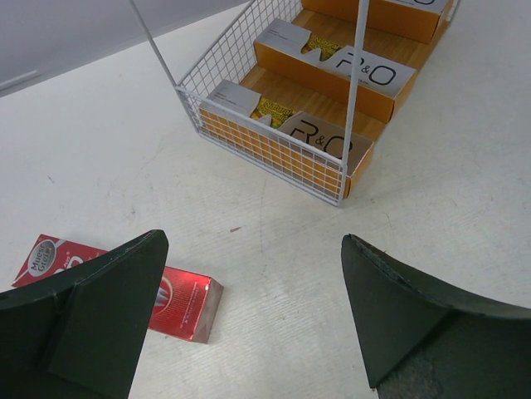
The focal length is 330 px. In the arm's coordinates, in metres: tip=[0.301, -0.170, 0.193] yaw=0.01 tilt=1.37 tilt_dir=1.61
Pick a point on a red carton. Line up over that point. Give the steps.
Red carton: at (188, 297)
Going straight down, the gripper lands at: (284, 308)
Offset right in the picture ≈ -0.080 m
Offset up in the picture ≈ 0.004 m
Picture right, in the arm's axes = (cos(yaw), sin(yaw)) = (cos(0.01), sin(0.01)) = (1.000, 0.010)
Picture up, in the arm's axes = (-sin(yaw), cos(yaw)) = (-0.010, 1.000)
Move = offset right · picture right + offset up · picture up = -0.080 · (1.000, 0.010) + 0.004 · (-0.010, 1.000) = (-0.080, 0.003) m
Target = tip + move = (0.301, -0.170) + (-0.080, 0.003) = (0.221, -0.167) m
Length of the move = √((-0.080)² + 0.003²) = 0.080 m
Already lined up (within 0.02 m)? 0.080 ≥ 0.02, so no
